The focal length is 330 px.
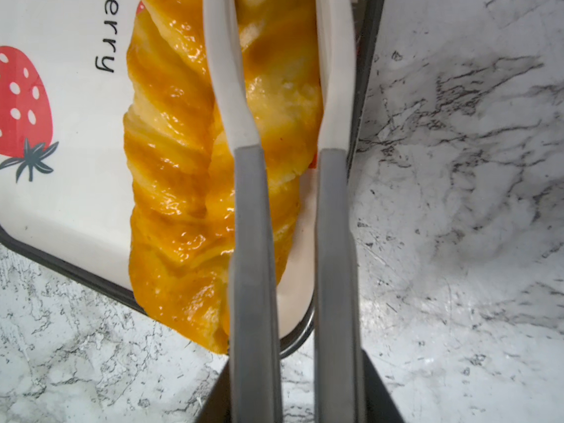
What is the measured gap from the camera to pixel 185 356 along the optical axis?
223 mm

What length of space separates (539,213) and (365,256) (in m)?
0.075

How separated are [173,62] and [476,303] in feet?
0.546

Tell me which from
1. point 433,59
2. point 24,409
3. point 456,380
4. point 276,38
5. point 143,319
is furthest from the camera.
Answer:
point 24,409

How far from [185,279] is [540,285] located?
152mm

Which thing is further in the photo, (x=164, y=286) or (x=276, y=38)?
(x=164, y=286)

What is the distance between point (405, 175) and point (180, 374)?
181mm

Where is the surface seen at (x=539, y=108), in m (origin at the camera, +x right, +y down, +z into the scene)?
(0.103, -0.039, 0.123)

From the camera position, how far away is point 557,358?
5.44 inches

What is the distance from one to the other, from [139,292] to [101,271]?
0.074 m

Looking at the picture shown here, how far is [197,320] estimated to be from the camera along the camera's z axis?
154mm

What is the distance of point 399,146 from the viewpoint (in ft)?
0.485

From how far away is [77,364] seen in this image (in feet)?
0.881

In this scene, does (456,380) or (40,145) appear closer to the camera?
(456,380)

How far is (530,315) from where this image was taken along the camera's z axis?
0.456 ft

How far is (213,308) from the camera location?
0.152 m

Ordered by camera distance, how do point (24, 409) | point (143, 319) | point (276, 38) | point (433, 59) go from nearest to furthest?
point (276, 38) → point (433, 59) → point (143, 319) → point (24, 409)

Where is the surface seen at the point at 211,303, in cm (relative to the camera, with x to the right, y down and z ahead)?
(-3.0, 3.6, 15.2)

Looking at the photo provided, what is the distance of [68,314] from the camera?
0.866 feet

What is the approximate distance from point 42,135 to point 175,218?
149 mm

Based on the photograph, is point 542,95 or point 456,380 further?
point 456,380

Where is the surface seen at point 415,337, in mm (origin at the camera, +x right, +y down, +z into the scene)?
(64, 56, 161)

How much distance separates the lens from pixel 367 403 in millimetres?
78
